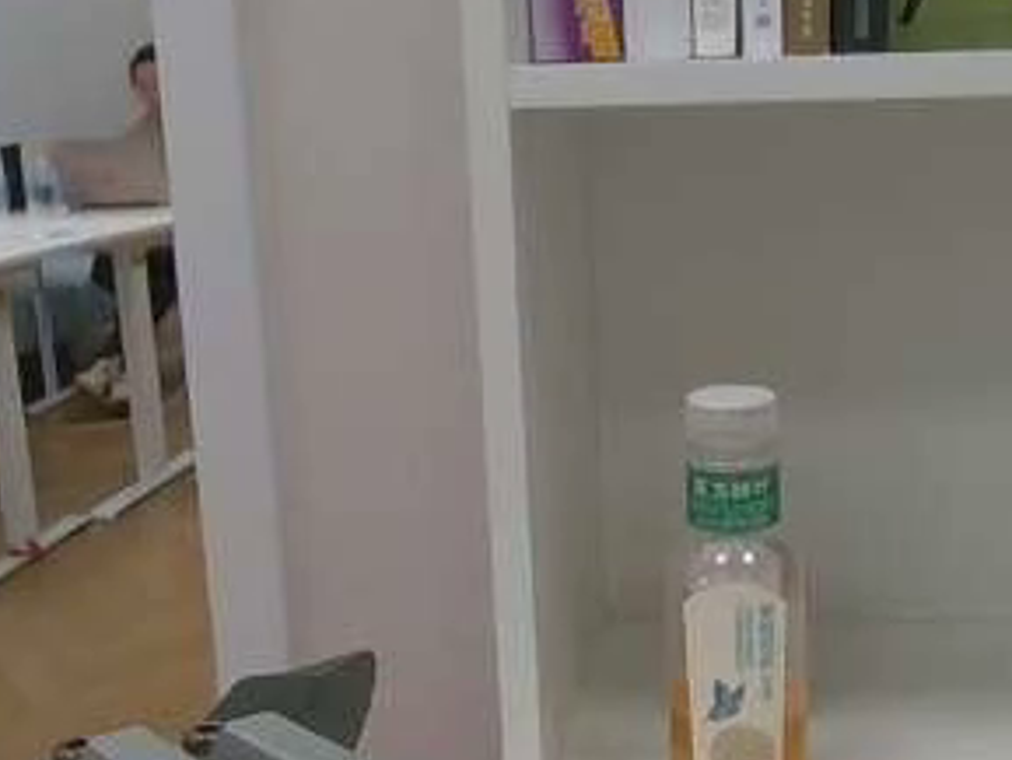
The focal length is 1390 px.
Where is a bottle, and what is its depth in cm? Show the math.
Location: (737, 632)
Endpoints: (677, 590), (803, 590)
Span in the image = 803 - 677 = 126 px
Real span ~ 5.5 cm
Distance from the camera = focal length * real span / span in the image = 1390 * 5.5 / 126 = 60.7 cm
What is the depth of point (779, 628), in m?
0.587
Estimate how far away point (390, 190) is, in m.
0.847
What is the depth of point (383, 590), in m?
0.907
